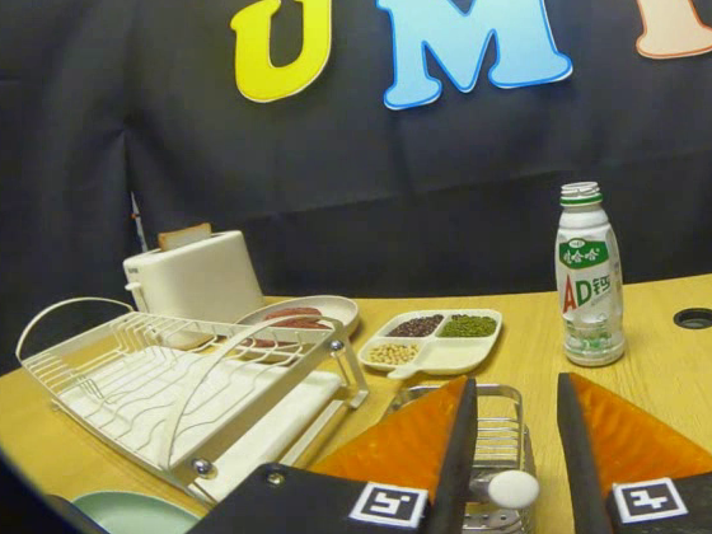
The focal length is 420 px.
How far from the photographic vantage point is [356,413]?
37.7 centimetres

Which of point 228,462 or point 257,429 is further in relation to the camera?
point 257,429

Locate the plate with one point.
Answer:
(135, 519)

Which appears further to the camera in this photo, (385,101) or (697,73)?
(385,101)

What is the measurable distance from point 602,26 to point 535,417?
2.252ft

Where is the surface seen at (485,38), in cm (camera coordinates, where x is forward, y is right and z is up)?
(59.5, 19.1, 45.1)

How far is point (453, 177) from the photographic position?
0.692 meters

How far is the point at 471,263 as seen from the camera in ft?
2.366

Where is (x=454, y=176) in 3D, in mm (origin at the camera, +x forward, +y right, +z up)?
(690, 166, 180)

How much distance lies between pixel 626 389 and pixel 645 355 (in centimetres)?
7.0

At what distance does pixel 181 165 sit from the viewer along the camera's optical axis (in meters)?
0.984

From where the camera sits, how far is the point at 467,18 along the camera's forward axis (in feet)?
1.960

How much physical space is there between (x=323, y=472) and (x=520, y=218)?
650 mm

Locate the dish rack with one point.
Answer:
(192, 379)

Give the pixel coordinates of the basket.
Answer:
[500, 455]

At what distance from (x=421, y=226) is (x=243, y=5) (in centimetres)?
76.0

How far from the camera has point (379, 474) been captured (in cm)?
9.3

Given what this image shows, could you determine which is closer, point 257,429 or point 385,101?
point 257,429

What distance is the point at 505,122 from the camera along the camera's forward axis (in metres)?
0.624

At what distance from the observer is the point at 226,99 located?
0.877 meters
